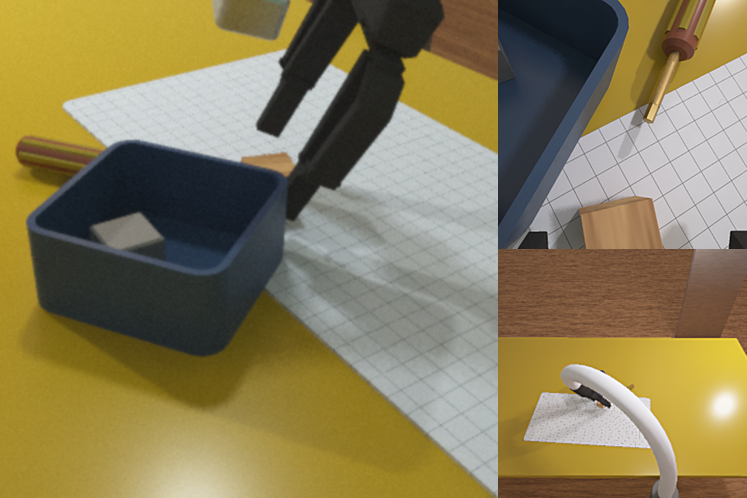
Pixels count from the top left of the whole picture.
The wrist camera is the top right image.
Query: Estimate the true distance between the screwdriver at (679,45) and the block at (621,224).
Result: Straight line: 10.2 cm.
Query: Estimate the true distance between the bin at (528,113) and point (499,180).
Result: Straight line: 3.7 cm.
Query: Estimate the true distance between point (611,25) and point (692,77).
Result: Straight line: 7.6 cm.
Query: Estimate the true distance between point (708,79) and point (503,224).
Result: Straight line: 14.1 cm.
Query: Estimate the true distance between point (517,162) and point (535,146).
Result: Straight line: 1.2 cm.
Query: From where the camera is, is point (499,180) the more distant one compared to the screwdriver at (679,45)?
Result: No
